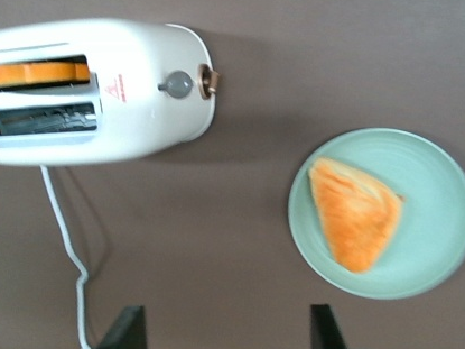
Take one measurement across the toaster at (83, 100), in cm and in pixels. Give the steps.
Actual span: about 12.4 cm
Opposite edges: (78, 20), (87, 163)
Span in the image = sqrt((87 - 78)^2 + (163 - 20)^2) = 143 px
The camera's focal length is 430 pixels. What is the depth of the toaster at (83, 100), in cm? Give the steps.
Depth = focal length * actual span / span in the image = 430 * 12.4 / 143 = 37.3 cm
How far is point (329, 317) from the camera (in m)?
0.130
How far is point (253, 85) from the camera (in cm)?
50.5
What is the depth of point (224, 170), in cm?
53.6
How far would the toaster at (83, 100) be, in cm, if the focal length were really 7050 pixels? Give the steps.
Depth = focal length * actual span / span in the image = 7050 * 12.4 / 143 = 611.3 cm
